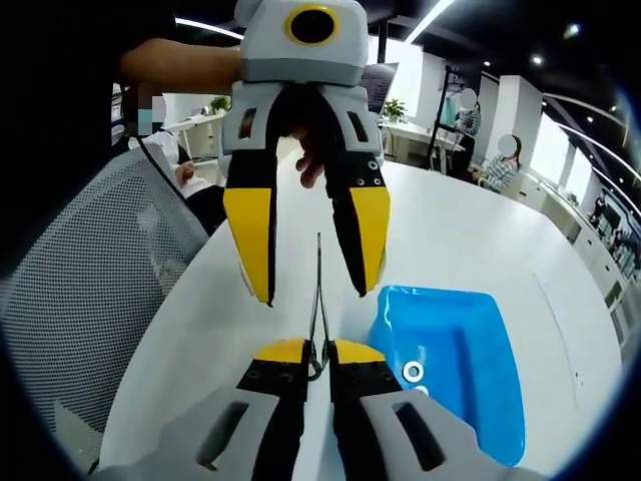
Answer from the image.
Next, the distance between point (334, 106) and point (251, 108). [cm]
Around 4.7 cm, point to point.

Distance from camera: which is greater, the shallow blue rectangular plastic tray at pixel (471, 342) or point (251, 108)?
It would be the shallow blue rectangular plastic tray at pixel (471, 342).

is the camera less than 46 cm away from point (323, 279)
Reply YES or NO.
YES

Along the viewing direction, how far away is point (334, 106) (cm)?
About 10.4 cm.

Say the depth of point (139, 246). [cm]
Point (139, 246) sits about 17.6 cm away.

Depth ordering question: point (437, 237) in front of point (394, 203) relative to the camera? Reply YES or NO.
YES

